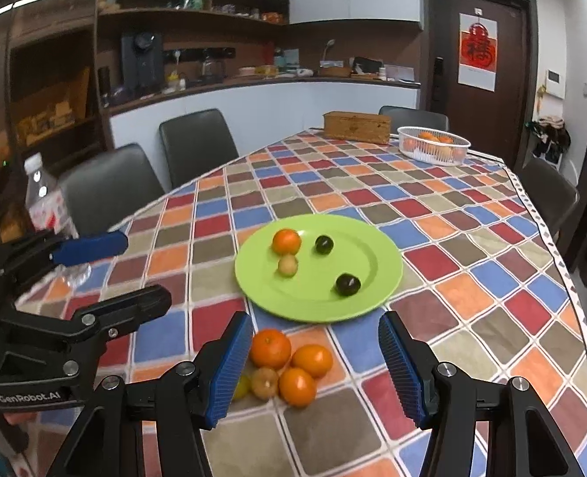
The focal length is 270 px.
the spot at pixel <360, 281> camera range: 0.331 metres
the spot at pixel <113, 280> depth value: 0.363 metres
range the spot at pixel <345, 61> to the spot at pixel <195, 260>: 2.222 metres
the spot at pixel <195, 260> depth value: 0.395 metres
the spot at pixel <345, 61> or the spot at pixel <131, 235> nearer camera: the spot at pixel <131, 235>
